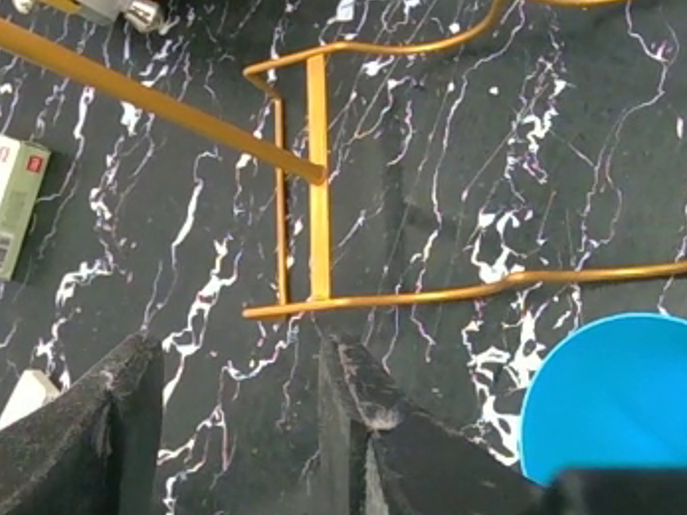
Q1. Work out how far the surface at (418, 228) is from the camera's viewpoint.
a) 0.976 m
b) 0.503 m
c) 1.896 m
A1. b)

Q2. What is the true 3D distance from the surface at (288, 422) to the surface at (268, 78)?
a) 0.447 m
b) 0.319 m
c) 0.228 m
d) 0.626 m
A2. c)

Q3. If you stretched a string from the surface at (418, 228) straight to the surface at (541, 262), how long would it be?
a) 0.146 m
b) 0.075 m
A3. b)

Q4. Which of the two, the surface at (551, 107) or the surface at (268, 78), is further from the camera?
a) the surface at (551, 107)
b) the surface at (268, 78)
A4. b)

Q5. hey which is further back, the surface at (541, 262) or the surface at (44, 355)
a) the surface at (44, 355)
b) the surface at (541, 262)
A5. a)

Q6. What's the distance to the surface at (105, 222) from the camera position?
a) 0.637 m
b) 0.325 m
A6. a)

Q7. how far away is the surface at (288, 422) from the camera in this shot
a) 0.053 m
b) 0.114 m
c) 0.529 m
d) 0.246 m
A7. c)

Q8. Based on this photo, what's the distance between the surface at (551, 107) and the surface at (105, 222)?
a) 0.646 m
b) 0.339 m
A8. b)

